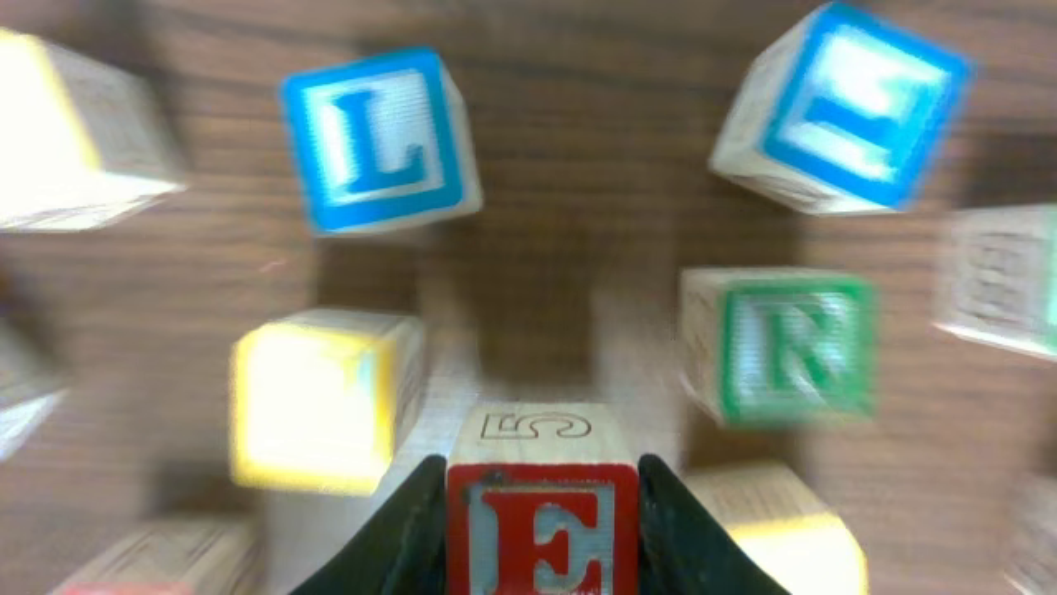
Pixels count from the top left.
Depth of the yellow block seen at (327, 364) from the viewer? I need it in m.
approx. 0.108 meters
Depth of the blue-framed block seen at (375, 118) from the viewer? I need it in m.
approx. 0.102 meters
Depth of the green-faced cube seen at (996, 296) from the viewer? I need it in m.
approx. 0.118 meters
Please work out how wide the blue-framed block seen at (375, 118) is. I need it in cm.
approx. 3.3 centimeters
